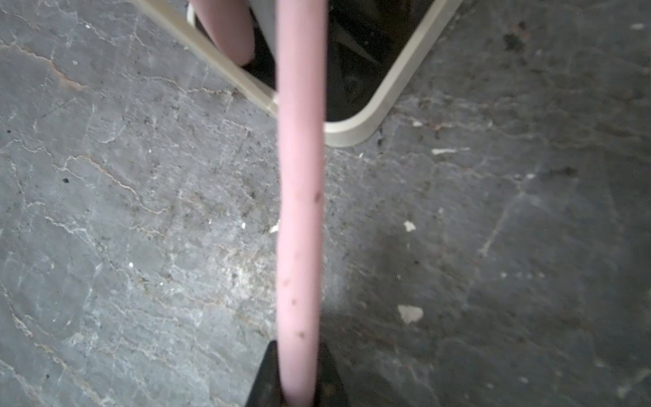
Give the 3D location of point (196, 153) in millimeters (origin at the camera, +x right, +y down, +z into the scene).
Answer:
(-57, -20, 117)

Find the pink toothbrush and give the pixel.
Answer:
(299, 203)

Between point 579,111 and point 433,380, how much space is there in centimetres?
9.0

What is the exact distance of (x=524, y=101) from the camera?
0.305 ft

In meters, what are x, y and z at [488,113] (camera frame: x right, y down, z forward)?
(0.052, -0.028, 0.095)

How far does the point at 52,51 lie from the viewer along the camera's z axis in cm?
13.7

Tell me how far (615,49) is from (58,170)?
23.0 centimetres

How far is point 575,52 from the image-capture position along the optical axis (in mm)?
90

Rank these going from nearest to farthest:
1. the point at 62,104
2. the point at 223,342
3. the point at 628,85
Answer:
the point at 628,85
the point at 223,342
the point at 62,104

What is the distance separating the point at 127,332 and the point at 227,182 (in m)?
0.082

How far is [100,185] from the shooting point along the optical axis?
0.128 metres

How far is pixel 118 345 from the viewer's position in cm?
12.4

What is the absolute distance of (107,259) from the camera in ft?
0.415

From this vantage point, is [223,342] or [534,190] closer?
[534,190]

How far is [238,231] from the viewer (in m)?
0.112

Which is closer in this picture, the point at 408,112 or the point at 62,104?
the point at 408,112

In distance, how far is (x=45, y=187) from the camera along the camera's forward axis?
136 millimetres

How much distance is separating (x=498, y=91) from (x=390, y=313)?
0.077 meters
